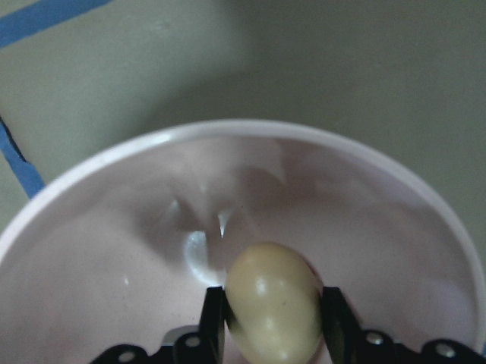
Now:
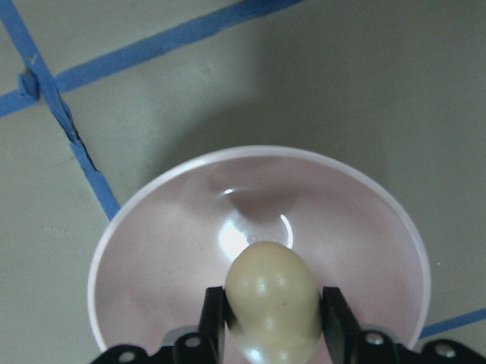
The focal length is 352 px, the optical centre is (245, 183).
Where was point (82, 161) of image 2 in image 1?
[6, 149]
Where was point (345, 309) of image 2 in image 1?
on the gripper
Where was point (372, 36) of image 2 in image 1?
out of view
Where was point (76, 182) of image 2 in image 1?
[0, 177]
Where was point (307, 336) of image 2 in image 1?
moved
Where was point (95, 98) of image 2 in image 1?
[18, 64]
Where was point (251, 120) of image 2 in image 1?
[225, 92]
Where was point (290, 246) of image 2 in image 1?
hidden
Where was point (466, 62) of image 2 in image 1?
out of view
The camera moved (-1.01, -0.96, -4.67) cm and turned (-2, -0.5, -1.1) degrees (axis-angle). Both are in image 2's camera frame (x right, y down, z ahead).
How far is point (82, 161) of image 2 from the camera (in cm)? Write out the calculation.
In image 1: (6, 149)
Lens distortion: small
Without the rotation = (6, 149) rotated by (2, 0.5, 1.1) degrees = (10, 132)
Parallax in x = 10 - 82 = -72 px
Pixels from centre = 10 - 245 = -235 px
Depth = (focal length * move right - pixels from centre * move ahead) / parallax = (352 * (-1.01) - (-235) * (-4.67)) / (-72) = (-355.52 - 1097.45) / (-72) = -1452.97 / (-72) = 20.2 cm
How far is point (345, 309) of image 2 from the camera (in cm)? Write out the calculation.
In image 1: it moves with the camera, so can't triangulate
Depth by eye ≈ 13.4 cm
